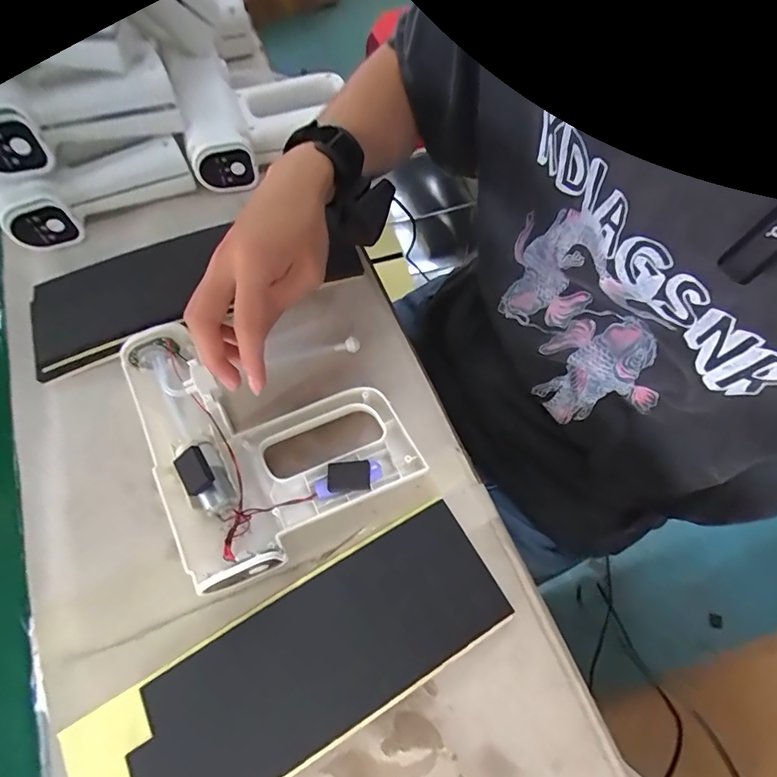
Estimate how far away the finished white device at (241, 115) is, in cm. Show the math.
Opposite edges: (171, 83), (342, 83)
Physical size ~ 18.3 cm
Size in pixels = 342 - 171 = 171 px
Focal length ~ 480 px
Depth = focal length * physical size / size in pixels = 480 * 18.3 / 171 = 51.4 cm
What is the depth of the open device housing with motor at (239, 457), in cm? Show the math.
Opposite edges: (152, 327), (239, 587)
Physical size ~ 21.7 cm
Size in pixels = sqrt((239 - 152)**2 + (587 - 327)**2) = 274 px
Depth = focal length * physical size / size in pixels = 480 * 21.7 / 274 = 38.0 cm
